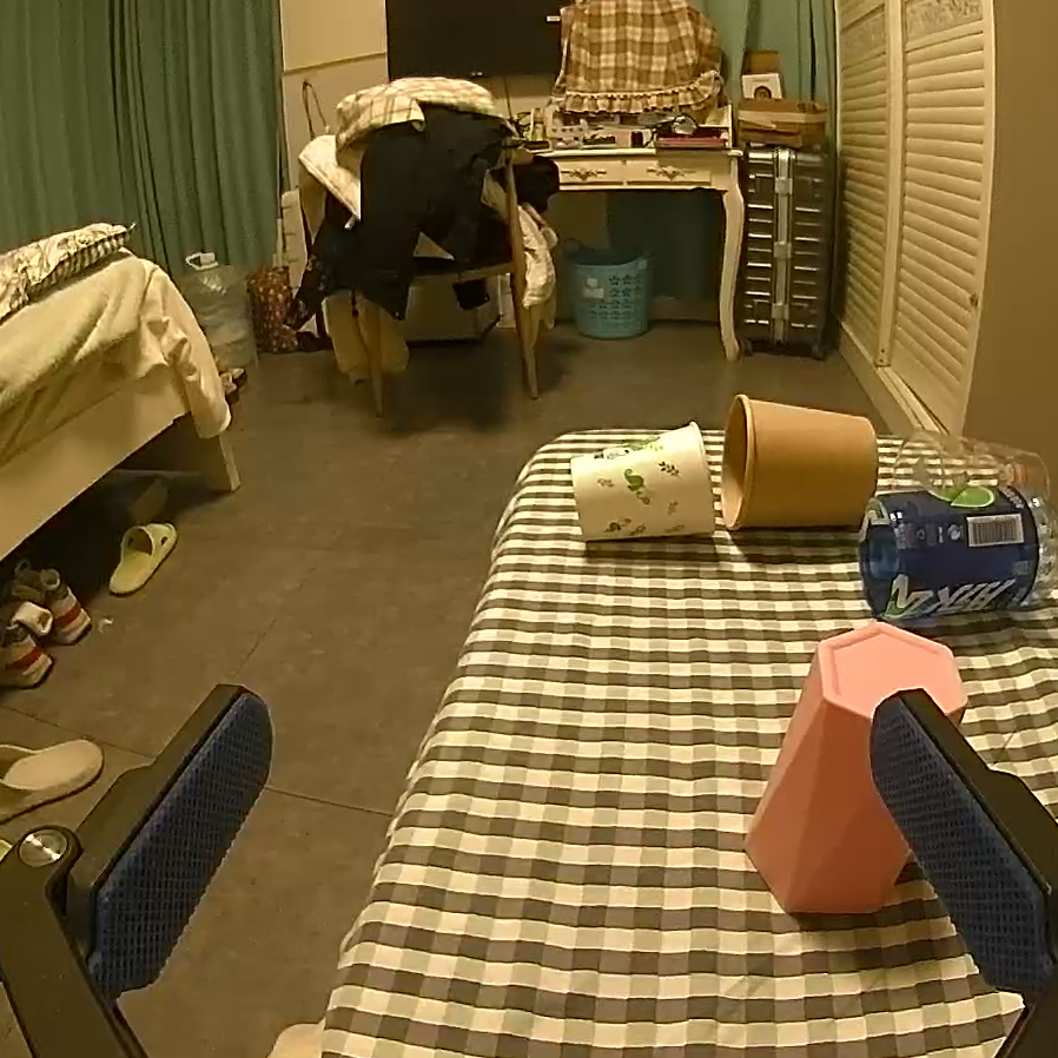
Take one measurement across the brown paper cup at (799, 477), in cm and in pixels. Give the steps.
Actual span ≈ 7.8 cm
Edges: (799, 407), (799, 530)
Apparent span = 530 - 407 = 123 px
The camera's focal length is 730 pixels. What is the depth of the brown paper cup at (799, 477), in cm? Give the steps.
Distance from the camera = focal length · actual span / apparent span = 730 · 7.8 / 123 = 46.3 cm
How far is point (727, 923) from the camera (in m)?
0.223
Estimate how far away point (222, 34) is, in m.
2.571
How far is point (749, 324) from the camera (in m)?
2.400
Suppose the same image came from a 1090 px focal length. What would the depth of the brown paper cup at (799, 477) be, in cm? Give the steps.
Distance from the camera = focal length · actual span / apparent span = 1090 · 7.8 / 123 = 69.1 cm
